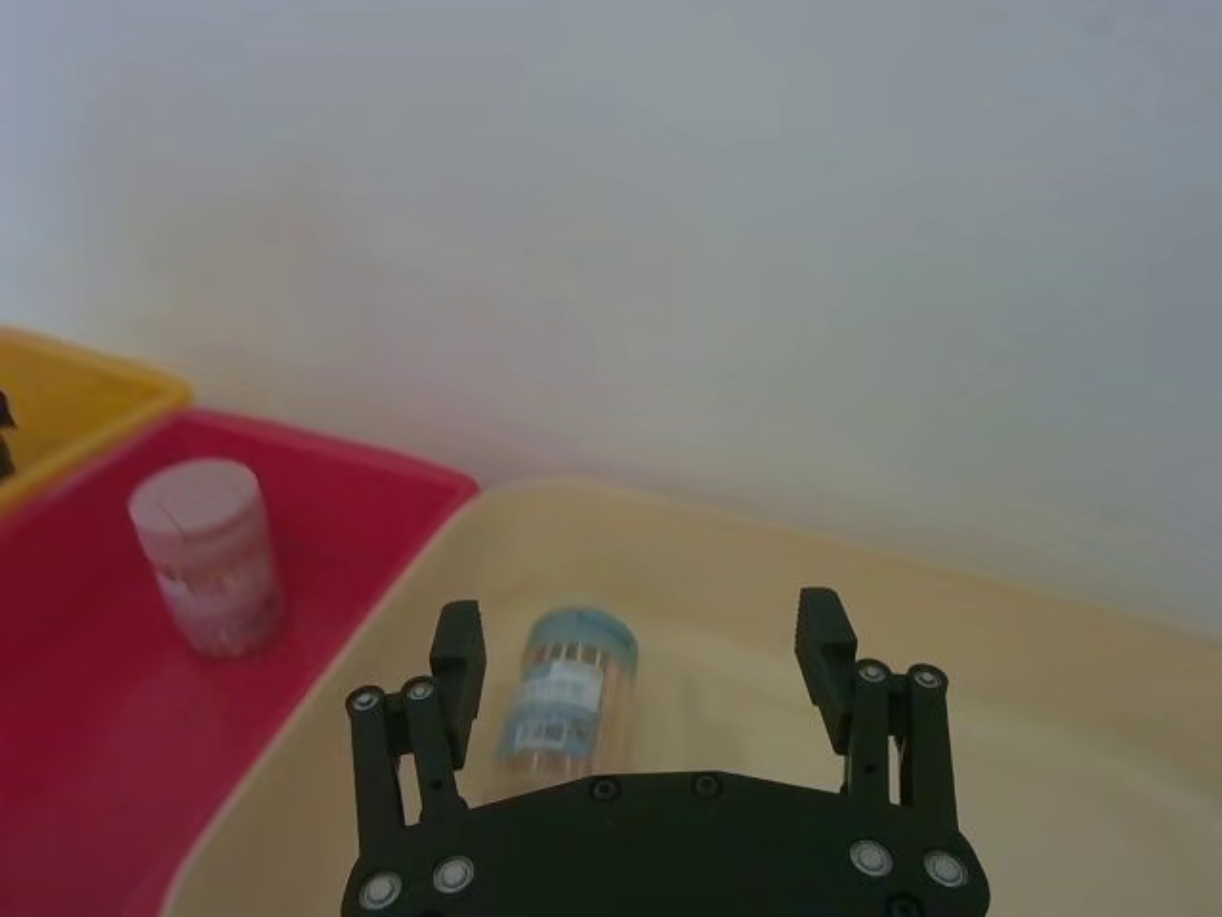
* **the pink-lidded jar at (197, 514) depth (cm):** 30.6
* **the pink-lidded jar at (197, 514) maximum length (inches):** 3.5
